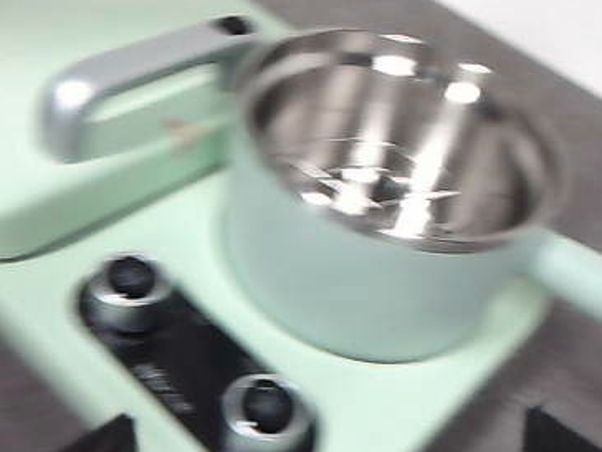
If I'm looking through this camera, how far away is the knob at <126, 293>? around 32.6 cm
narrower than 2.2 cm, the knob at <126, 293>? no
